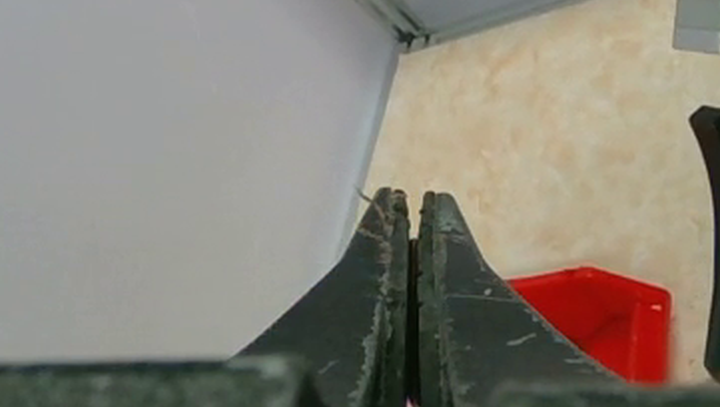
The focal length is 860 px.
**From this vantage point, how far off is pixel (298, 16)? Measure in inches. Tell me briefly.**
Pixel (298, 16) appears at a camera distance of 39.0 inches.

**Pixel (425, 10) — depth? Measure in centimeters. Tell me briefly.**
Measured from the camera, pixel (425, 10) is 109.3 centimeters away.

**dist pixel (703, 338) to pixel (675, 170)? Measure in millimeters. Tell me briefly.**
A string stretched from pixel (703, 338) to pixel (675, 170) would measure 153 millimeters.

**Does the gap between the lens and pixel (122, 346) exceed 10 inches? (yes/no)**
yes

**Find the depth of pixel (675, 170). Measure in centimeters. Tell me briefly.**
The range from the camera to pixel (675, 170) is 72.5 centimeters.

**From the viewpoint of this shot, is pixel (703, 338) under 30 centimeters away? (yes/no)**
no

